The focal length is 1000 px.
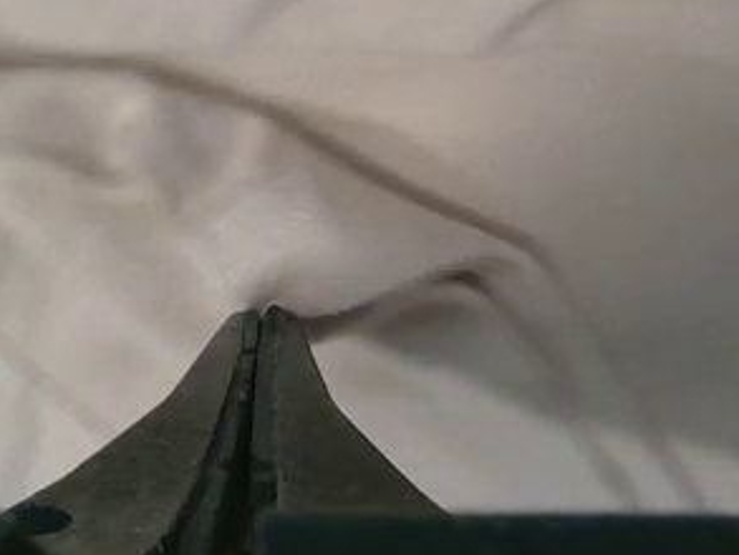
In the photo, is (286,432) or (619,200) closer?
(286,432)

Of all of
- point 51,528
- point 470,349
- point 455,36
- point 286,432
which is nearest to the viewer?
point 51,528

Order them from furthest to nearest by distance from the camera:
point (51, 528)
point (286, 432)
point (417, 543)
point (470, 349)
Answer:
point (470, 349)
point (286, 432)
point (51, 528)
point (417, 543)

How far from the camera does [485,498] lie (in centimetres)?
19.3

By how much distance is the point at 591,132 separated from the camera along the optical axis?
15.4 centimetres

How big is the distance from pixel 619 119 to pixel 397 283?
4.4cm

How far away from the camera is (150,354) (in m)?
0.189

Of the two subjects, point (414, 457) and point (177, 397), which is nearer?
point (177, 397)

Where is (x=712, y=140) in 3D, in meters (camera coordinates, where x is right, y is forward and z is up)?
(0.051, 0.151, 0.021)

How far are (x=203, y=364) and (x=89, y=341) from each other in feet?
0.277

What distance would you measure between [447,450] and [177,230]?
0.065 meters

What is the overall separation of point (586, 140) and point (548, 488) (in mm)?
68

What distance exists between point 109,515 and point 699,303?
11.4 centimetres

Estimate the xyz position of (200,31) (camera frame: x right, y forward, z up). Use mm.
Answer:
(-28, 161, 41)

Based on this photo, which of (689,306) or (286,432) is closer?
(286,432)

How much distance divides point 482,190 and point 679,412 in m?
0.050

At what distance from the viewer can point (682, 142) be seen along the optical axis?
0.152 metres

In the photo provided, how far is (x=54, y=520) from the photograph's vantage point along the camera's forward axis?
73mm

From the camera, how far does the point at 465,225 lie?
16.4 cm

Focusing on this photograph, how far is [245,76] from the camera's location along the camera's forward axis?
16.4 centimetres

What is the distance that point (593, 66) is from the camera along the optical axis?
150mm

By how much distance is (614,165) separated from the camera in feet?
0.510

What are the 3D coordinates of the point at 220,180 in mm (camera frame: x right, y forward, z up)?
(-25, 167, 17)
